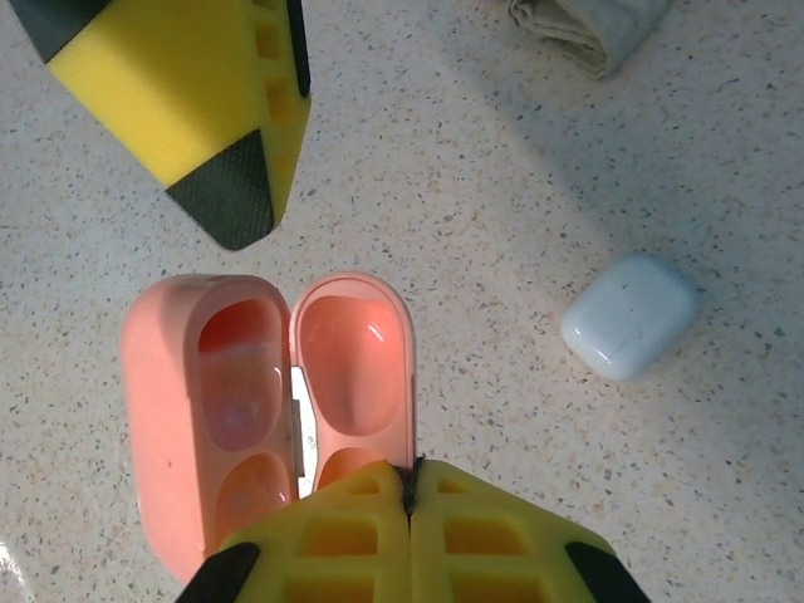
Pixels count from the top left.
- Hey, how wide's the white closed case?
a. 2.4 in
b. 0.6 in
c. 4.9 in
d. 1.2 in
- a
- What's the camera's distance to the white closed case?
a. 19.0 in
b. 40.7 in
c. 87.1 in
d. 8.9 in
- d
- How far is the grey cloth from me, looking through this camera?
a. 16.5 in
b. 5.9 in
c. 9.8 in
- c
